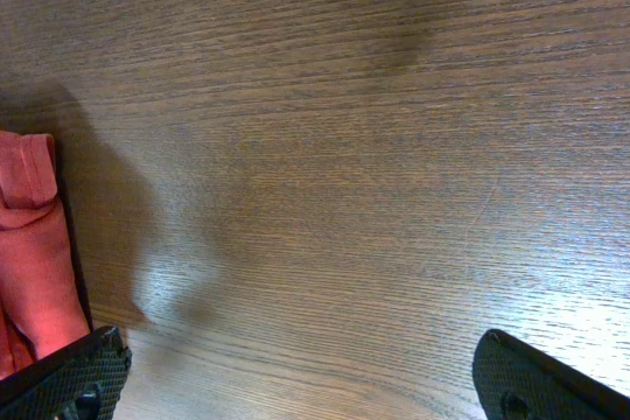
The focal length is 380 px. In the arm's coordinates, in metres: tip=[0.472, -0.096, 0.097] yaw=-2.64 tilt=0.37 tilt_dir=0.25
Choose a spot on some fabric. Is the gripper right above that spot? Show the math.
Fabric: pixel (6, 313)
Where the gripper would land: (375, 214)
Error right in the picture ≈ -0.248 m
Error up in the picture ≈ -0.094 m
Picture right, in the arm's axes = (cos(yaw), sin(yaw)) = (cos(-2.64), sin(-2.64)) = (-0.877, -0.481)
Picture up, in the arm's axes = (-sin(yaw), cos(yaw)) = (0.481, -0.877)
Move = error right × picture right + error up × picture up = -0.248 × (-0.877, -0.481) + (-0.094) × (0.481, -0.877) = (0.172, 0.202) m
New position = tip + move = (0.472, -0.096) + (0.172, 0.202) = (0.644, 0.106) m
Distance to move = √(0.172² + 0.202²) = 0.265 m
Lined up (within 0.02 m)? 0.265 ≥ 0.02, so no
